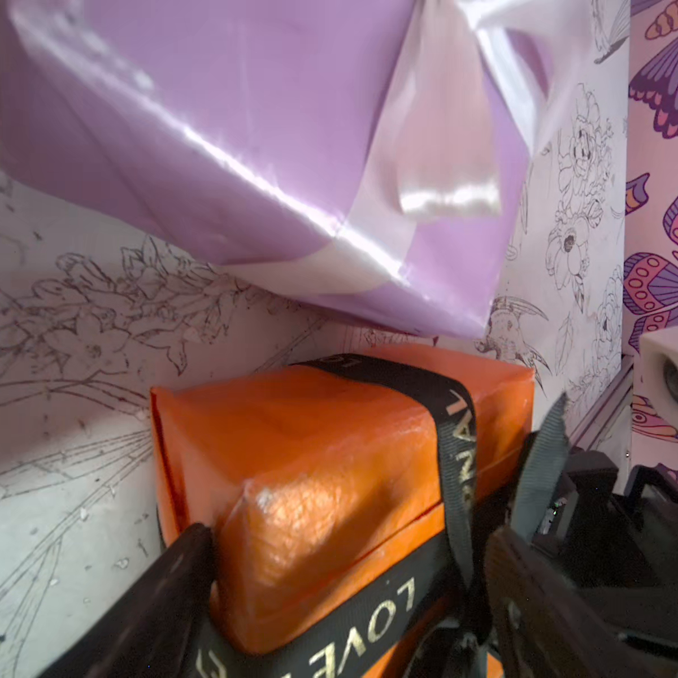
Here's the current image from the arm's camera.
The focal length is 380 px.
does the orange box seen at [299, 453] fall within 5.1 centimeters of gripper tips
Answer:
Yes.
